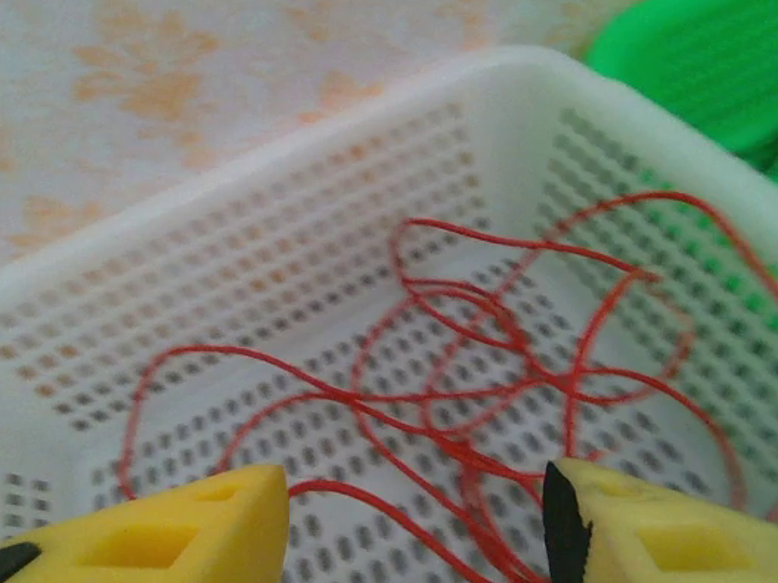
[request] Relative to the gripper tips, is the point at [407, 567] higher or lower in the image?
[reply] lower
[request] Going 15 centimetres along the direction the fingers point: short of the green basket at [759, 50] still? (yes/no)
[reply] yes
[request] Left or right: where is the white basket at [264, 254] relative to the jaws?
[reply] left
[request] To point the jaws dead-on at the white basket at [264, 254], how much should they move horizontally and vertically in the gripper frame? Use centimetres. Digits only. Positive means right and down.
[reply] [-7.3, 4.7]
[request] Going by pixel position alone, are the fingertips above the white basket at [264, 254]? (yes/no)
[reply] no
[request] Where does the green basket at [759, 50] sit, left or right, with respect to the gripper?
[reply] right
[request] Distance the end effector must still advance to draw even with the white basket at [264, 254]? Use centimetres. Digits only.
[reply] 20.2
